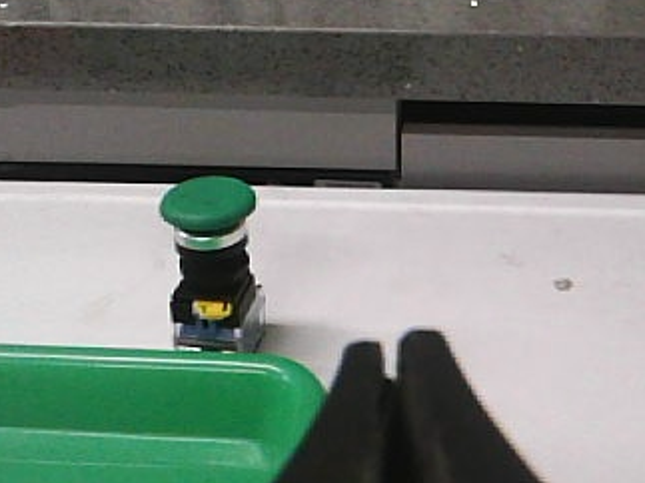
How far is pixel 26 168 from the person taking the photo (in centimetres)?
59.1

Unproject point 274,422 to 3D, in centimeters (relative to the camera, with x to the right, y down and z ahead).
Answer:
(-1.8, 6.7, 38.1)

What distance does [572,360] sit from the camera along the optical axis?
1.385 ft

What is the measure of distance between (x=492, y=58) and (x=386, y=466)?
0.438 metres

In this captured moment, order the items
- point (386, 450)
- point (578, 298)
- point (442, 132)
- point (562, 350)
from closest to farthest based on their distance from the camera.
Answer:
1. point (386, 450)
2. point (562, 350)
3. point (578, 298)
4. point (442, 132)

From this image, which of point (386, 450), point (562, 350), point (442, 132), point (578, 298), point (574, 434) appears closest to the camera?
point (386, 450)

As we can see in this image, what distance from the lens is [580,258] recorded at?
1.606 ft

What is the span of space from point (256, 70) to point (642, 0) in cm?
21.9

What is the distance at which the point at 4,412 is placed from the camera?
0.400 m

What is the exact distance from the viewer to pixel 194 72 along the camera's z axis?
528mm

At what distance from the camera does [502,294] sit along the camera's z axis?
0.466 meters

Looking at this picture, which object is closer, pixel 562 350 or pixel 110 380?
pixel 110 380

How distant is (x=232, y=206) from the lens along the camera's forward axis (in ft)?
1.283

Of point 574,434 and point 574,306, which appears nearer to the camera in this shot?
point 574,434

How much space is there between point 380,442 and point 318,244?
42.3 centimetres

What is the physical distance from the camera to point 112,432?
39.5cm

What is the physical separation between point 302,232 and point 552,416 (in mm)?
179

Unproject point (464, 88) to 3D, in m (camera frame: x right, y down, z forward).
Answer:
(0.075, -0.081, 0.513)

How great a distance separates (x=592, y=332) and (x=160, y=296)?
20.1 centimetres

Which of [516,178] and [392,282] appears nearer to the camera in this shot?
[392,282]

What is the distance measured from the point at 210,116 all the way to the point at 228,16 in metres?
0.059

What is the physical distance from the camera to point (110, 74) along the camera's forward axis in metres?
0.535

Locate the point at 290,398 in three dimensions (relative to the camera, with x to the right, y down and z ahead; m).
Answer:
(-0.012, 0.058, 0.376)
